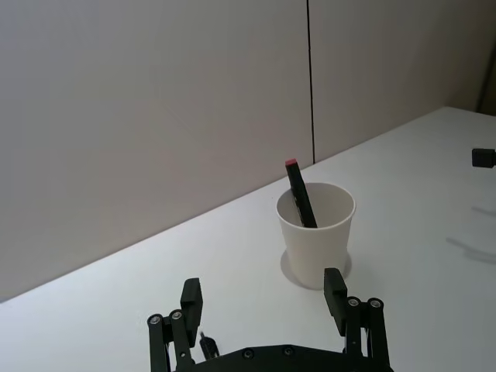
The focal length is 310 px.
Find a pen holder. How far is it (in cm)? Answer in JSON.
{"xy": [314, 249], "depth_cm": 32.9}
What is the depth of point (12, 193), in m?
0.37
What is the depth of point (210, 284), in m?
0.41
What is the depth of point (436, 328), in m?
0.32
